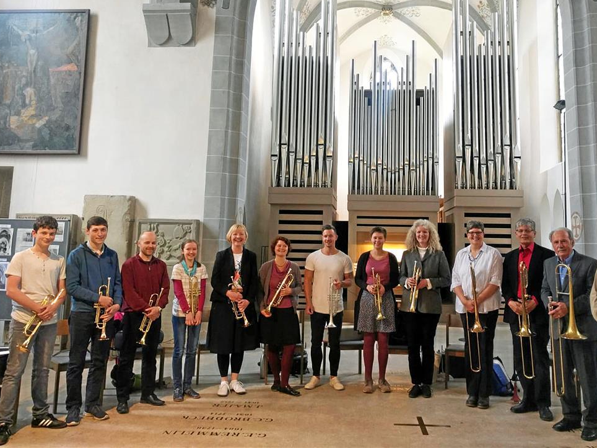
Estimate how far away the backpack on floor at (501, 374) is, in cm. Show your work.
Opposite edges: (498, 357), (498, 396)
Real size ≈ 33.9 cm
Apparent size = 396 − 357 = 39 px
Focal length ≈ 470 px
Depth = focal length × real size ÷ apparent size = 470 × 33.9 ÷ 39 = 408.5 cm
